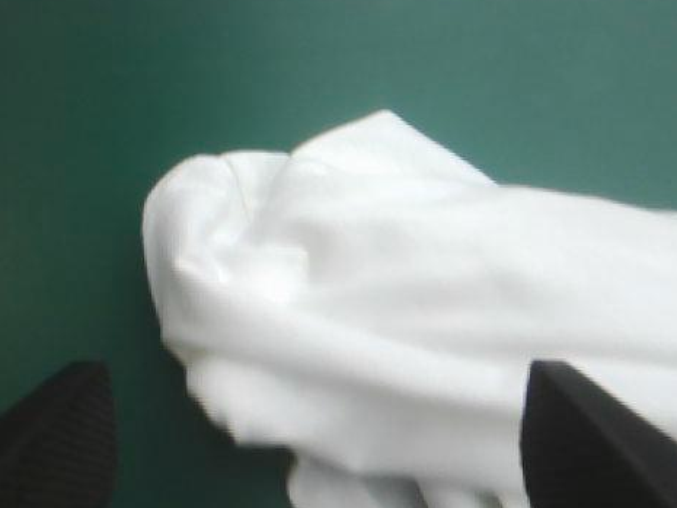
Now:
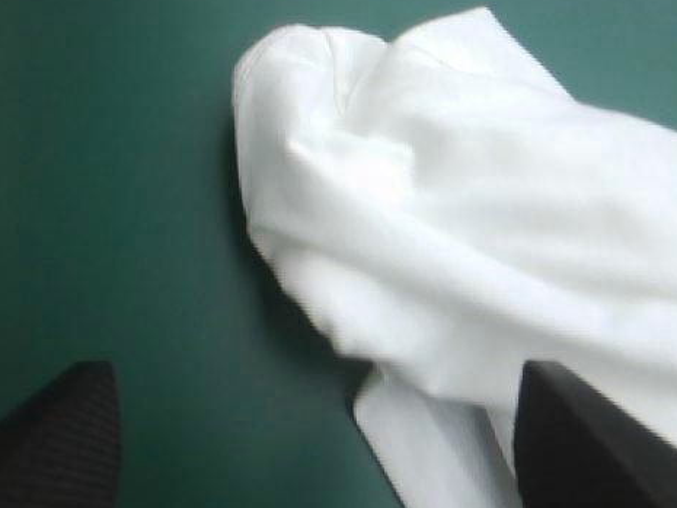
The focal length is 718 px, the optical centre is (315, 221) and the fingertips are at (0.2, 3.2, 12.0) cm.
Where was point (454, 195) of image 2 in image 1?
[345, 287]
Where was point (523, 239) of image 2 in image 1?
[414, 317]
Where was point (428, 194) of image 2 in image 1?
[320, 289]
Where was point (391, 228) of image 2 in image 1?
[278, 325]
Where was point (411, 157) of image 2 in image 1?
[304, 258]
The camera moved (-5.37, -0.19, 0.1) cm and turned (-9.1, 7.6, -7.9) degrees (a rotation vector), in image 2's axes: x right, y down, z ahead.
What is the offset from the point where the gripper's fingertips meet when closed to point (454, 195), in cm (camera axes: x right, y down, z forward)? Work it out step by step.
Same point in image 1: (345, 287)
Lens distortion: small
Corrected for the turn = (345, 287) rotated by (9.1, -7.6, 7.9) degrees = (248, 170)
Parallax in x = 248 − 454 = -206 px
Pixels from centre = 248 − 315 = -67 px
Depth = (focal length × move right − pixels from centre × move ahead) ÷ parallax = (718 × (-5.37) − (-67) × 0.1) ÷ (-206) = (-3855.66 − (-6.7)) ÷ (-206) = -3848.96 ÷ (-206) = 18.7 cm
Right of the camera = (x − centre x) × depth ÷ focal length = (454 − 315) × 18.7 ÷ 718 = 3.6 cm
Down from the camera = (y − centre y) × depth ÷ focal length = (195 − 221) × 18.7 ÷ 718 = -0.7 cm
From the fingertips = (right, down, depth) − fingertips = (3.6, -0.7, 18.7) − (0.2, 3.2, 12.0) = (3.4, -3.9, 6.7) cm
Is that point where the fingertips would close? no
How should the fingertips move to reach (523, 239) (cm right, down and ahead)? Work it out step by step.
Same point in image 1: (414, 317)
Lens distortion: small
Corrected for the turn = (414, 317) rotated by (9.1, -7.6, 7.9) degrees = (312, 208)
Parallax in x = 312 − 523 = -211 px
Pixels from centre = 312 − 315 = -3 px
Depth = (focal length × move right − pixels from centre × move ahead) ÷ parallax = (718 × (-5.37) − (-3) × 0.1) ÷ (-211) = (-3855.66 − (-0.3)) ÷ (-211) = -3855.36 ÷ (-211) = 18.3 cm
Right of the camera = (x − centre x) × depth ÷ focal length = (523 − 315) × 18.3 ÷ 718 = 5.3 cm
Down from the camera = (y − centre y) × depth ÷ focal length = (239 − 221) × 18.3 ÷ 718 = 0.5 cm
From the fingertips = (right, down, depth) − fingertips = (5.3, 0.5, 18.3) − (0.2, 3.2, 12.0) = (5.1, -2.7, 6.3) cm
Is that point where the fingertips would close? no
